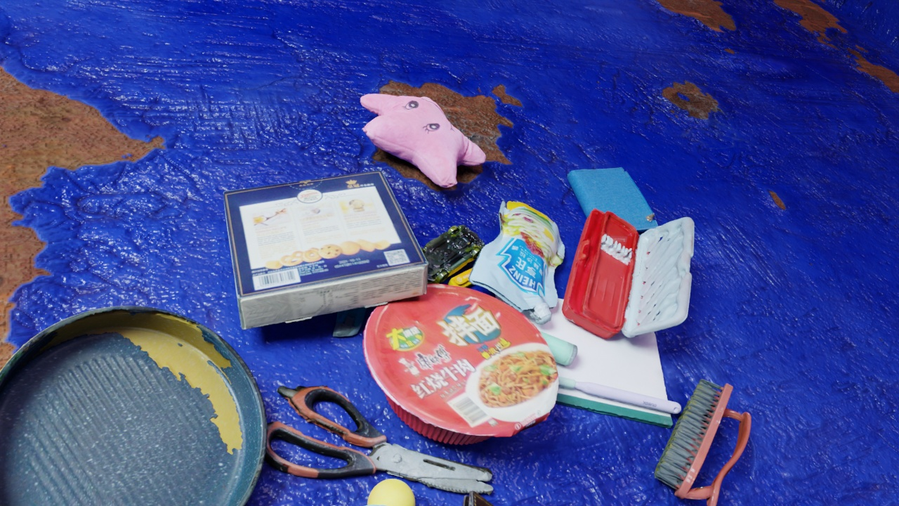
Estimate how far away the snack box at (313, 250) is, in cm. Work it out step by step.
Opposite edges: (233, 272), (420, 246)
Physical size ~ 19.7 cm
Size in the image = sqrt((420 - 233)**2 + (272 - 246)**2) = 189 px
Focal length ~ 640 px
Depth = focal length * physical size / size in the image = 640 * 19.7 / 189 = 66.7 cm
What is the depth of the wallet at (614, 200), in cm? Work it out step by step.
Opposite edges: (567, 174), (657, 226)
Physical size ~ 15.3 cm
Size in the image = sqrt((657 - 567)**2 + (226 - 174)**2) = 104 px
Depth = focal length * physical size / size in the image = 640 * 15.3 / 104 = 94.2 cm
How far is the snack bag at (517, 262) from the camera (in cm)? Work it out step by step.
Opposite edges: (545, 215), (506, 303)
Physical size ~ 11.8 cm
Size in the image = sqrt((545 - 506)**2 + (303 - 215)**2) = 96 px
Depth = focal length * physical size / size in the image = 640 * 11.8 / 96 = 78.7 cm
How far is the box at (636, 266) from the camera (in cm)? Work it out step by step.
Opposite edges: (568, 278), (692, 278)
Physical size ~ 15.5 cm
Size in the image = 692 - 568 = 124 px
Depth = focal length * physical size / size in the image = 640 * 15.5 / 124 = 80.0 cm
